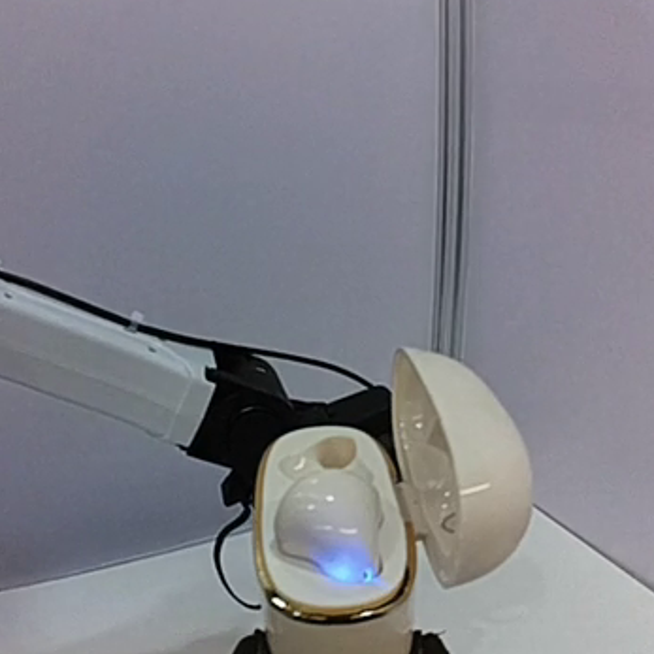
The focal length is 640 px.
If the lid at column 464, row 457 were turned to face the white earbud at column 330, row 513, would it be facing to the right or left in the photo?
left
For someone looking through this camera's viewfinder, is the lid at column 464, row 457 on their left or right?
right
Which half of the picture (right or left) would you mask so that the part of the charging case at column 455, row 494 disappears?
right
